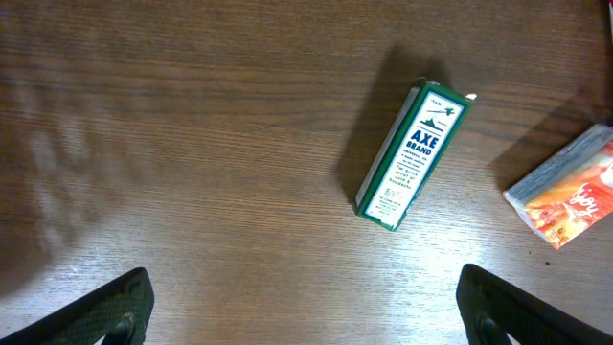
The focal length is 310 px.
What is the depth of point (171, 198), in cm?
21.9
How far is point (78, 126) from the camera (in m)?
0.198
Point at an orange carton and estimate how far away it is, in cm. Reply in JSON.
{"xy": [560, 197], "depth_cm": 20.0}
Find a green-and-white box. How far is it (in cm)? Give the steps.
Location: (435, 108)
Edges: (371, 219), (446, 88)
Size in pixels = √((446 − 371)² + (219 − 88)²) = 151 px
True size ≈ 9.0 cm
Distance = focal length × true size ÷ size in pixels = 310 × 9.0 ÷ 151 = 18.5 cm
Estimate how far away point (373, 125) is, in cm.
20.7
